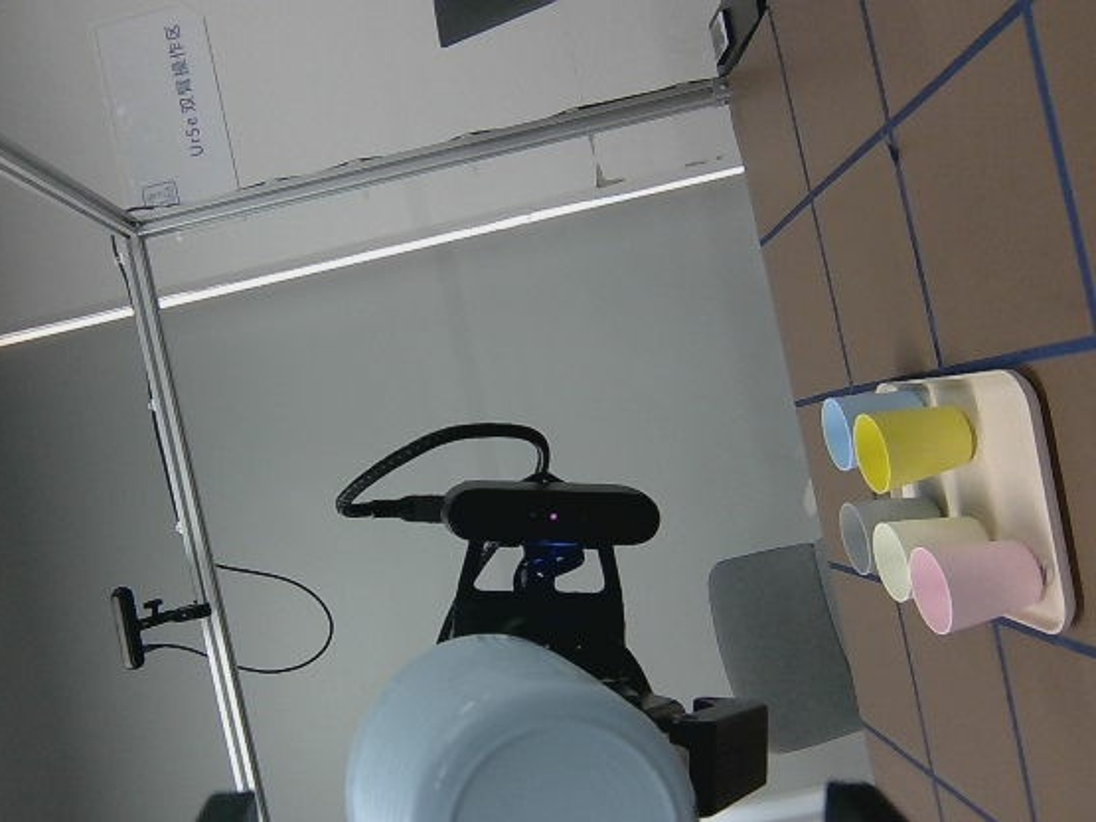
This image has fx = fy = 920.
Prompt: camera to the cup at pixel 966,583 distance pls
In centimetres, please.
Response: Close to 76.3 centimetres.

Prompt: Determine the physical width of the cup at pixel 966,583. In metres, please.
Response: roughly 0.065 metres

